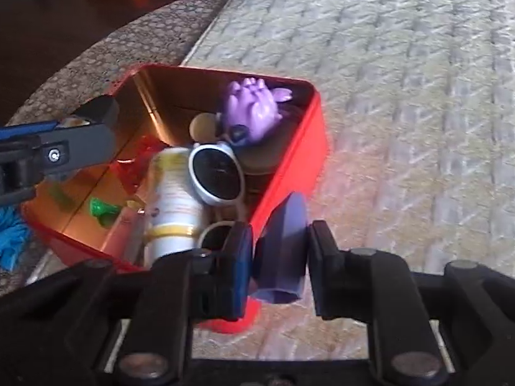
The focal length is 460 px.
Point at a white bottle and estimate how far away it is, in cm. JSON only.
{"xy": [171, 198], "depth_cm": 30.3}
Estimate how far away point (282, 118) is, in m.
0.345
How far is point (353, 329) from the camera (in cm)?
26.7
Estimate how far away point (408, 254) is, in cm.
29.7
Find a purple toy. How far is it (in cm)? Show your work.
Location: (251, 108)
Endpoints: (237, 146), (264, 80)
Apparent span = √((264 − 237)² + (146 − 80)²) = 71 px
Real span ≈ 5.4 cm
Depth = focal length × real span ÷ apparent span = 460 × 5.4 ÷ 71 = 35.0 cm
